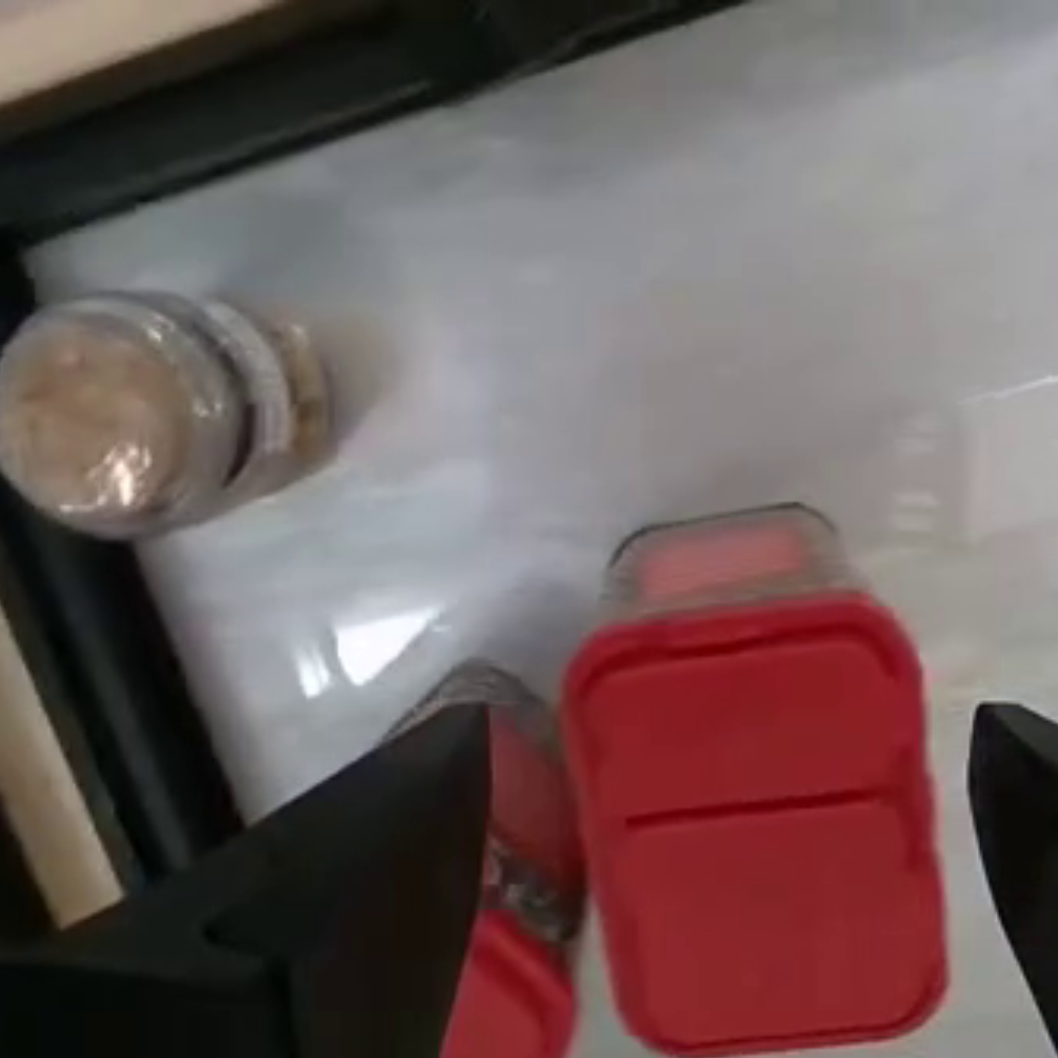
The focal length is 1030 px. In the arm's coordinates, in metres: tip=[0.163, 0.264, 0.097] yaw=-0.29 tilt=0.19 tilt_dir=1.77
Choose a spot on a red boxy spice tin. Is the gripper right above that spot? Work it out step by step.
Red boxy spice tin: at (743, 683)
Where the gripper would land: (743, 688)
Offset right in the image: about 0.000 m
Offset up in the image: about 0.001 m
Image right, in the arm's axes = (cos(yaw), sin(yaw)) = (cos(-0.29), sin(-0.29)) = (0.958, -0.286)
Image up, in the arm's axes = (-sin(yaw), cos(yaw)) = (0.286, 0.958)
Move = offset right * image right + offset up * image up = 0.000 * (0.958, -0.286) + 0.001 * (0.286, 0.958) = (0.000, 0.001) m
Goal = tip + move = (0.163, 0.264) + (0.000, 0.001) = (0.163, 0.265) m
Distance to move = sqrt(0.000^2 + 0.001^2) = 0.001 m
Lined up (within 0.02 m)? 0.001 < 0.02, so yes
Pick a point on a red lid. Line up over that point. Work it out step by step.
Red lid: at (510, 1009)
Where the gripper would land: (743, 688)
Offset right in the image: about -0.032 m
Offset up in the image: about -0.047 m
Image right, in the arm's axes = (cos(yaw), sin(yaw)) = (cos(-0.29), sin(-0.29)) = (0.958, -0.286)
Image up, in the arm's axes = (-sin(yaw), cos(yaw)) = (0.286, 0.958)
Move = offset right * image right + offset up * image up = -0.032 * (0.958, -0.286) + (-0.047) * (0.286, 0.958) = (-0.044, -0.036) m
Goal = tip + move = (0.163, 0.264) + (-0.044, -0.036) = (0.119, 0.228) m
Distance to move = sqrt((-0.044)^2 + (-0.036)^2) = 0.057 m
Lined up to begin with (within 0.02 m)? 0.057 >= 0.02, so no
